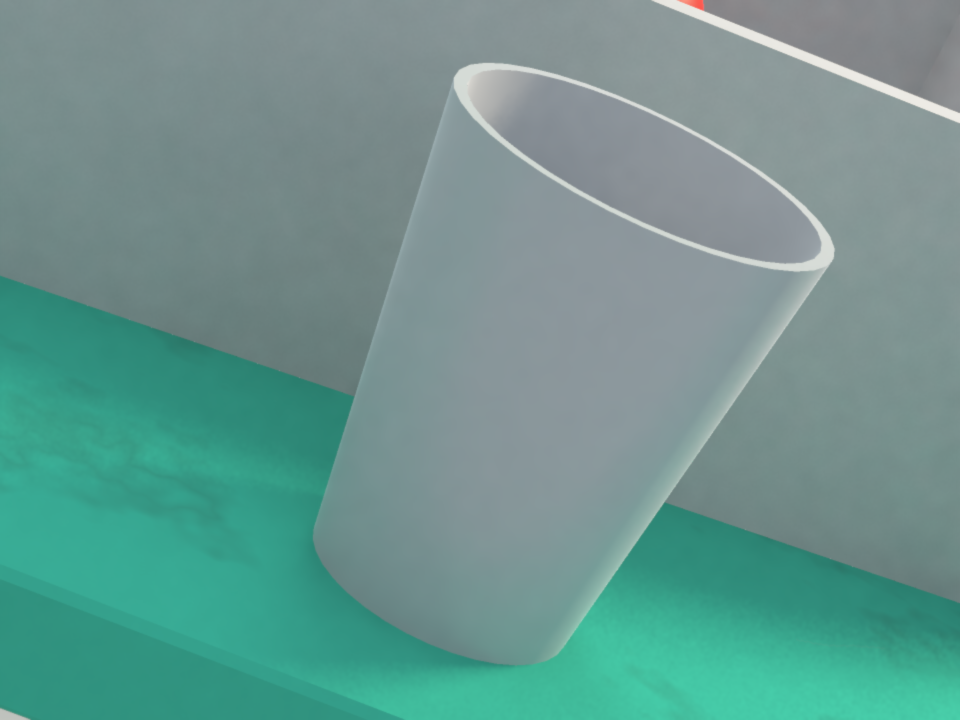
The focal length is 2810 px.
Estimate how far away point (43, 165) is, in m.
0.660
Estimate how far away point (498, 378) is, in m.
0.566
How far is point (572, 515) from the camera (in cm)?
58.0
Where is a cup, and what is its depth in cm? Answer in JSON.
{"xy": [550, 357], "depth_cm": 56.1}
